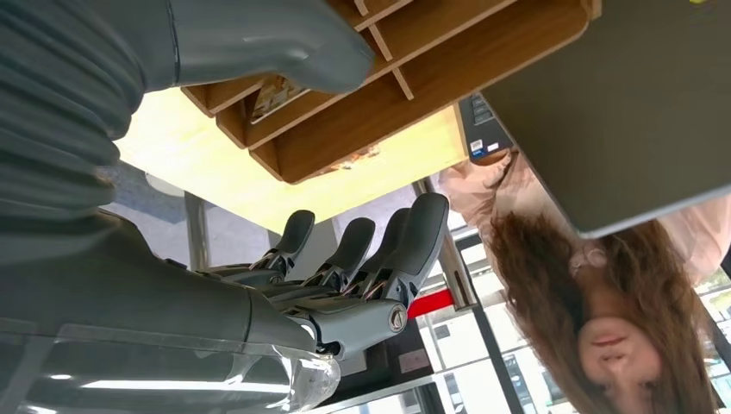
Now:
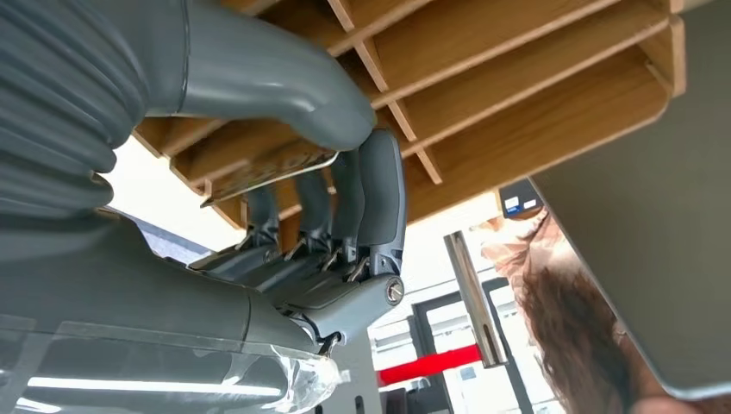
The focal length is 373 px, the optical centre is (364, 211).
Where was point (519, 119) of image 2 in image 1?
[475, 43]
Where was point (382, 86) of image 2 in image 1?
[364, 12]
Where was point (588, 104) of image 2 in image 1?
[528, 28]
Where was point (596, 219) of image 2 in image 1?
[536, 126]
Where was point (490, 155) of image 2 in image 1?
[452, 74]
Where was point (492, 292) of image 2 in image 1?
[464, 251]
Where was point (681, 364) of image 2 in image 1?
[588, 213]
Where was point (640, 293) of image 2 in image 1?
[565, 173]
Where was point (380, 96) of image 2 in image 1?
[361, 19]
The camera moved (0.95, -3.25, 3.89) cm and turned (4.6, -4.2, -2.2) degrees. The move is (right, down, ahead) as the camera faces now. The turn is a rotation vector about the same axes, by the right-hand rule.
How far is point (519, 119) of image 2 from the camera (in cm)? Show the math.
Same point in image 1: (475, 43)
Lens distortion: small
Without the rotation = (475, 43) rotated by (-4.6, 4.2, 2.2) degrees = (507, 79)
Parallax in y = 79 - 119 = -40 px
Pixels from centre = 79 - 211 = -132 px
Depth = (focal length * move down - pixels from centre * move ahead) / parallax = (373 * (-3.25) - (-132) * 3.89) / (-40) = (-1212.25 - (-513.48)) / (-40) = -698.77 / (-40) = 17.5 cm
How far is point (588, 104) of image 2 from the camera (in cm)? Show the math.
Same point in image 1: (528, 28)
Lens distortion: small
Without the rotation = (528, 28) rotated by (-4.6, 4.2, 2.2) degrees = (562, 65)
Parallax in y = 65 - 104 = -39 px
Pixels from centre = 65 - 211 = -146 px
Depth = (focal length * move down - pixels from centre * move ahead) / parallax = (373 * (-3.25) - (-146) * 3.89) / (-39) = (-1212.25 - (-567.94)) / (-39) = -644.31 / (-39) = 16.5 cm
